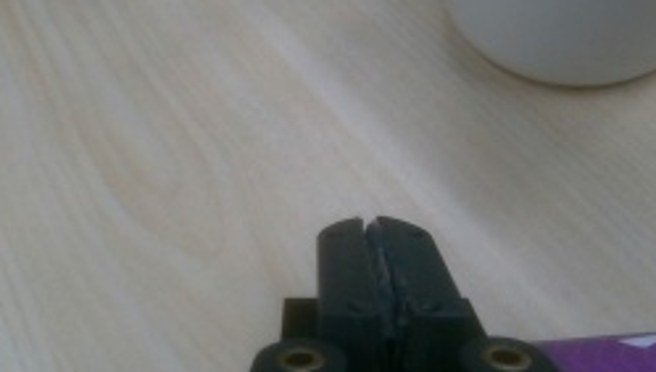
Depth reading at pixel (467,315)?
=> 7.5cm
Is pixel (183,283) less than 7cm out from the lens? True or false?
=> false
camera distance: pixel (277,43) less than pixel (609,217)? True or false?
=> false
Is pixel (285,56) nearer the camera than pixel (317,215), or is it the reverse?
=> pixel (317,215)
